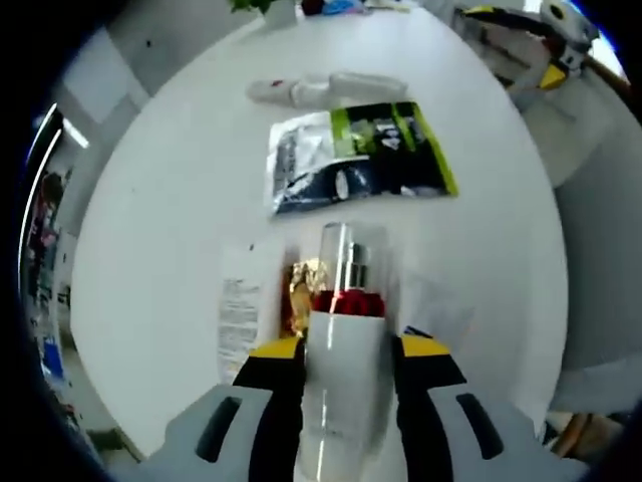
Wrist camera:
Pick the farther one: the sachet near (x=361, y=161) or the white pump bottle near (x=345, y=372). sachet
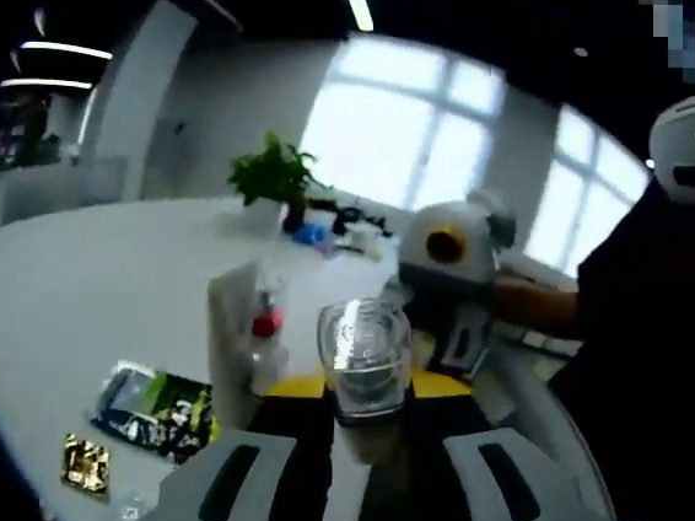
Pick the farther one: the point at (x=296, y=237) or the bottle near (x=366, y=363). point at (x=296, y=237)
